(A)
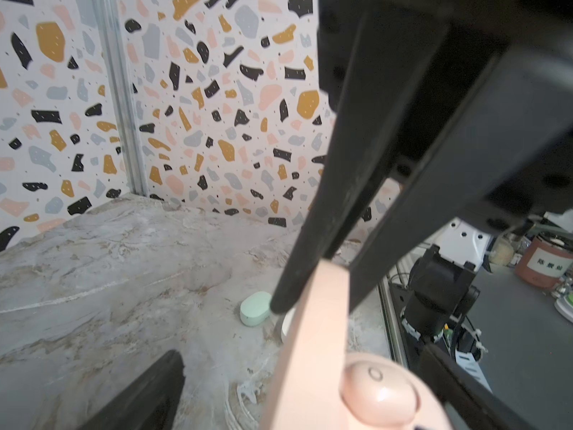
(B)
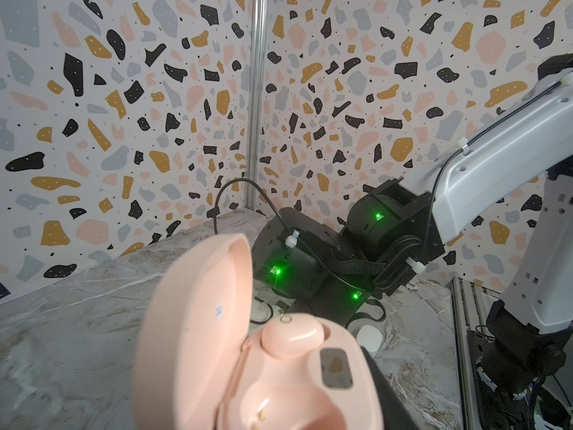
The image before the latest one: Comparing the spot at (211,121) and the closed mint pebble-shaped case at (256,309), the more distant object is the spot at (211,121).
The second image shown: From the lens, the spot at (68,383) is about 322 millimeters away.
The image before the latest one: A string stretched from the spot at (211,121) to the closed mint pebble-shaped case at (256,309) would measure 506 millimeters.
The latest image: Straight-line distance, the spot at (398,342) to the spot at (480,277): 396 millimeters.
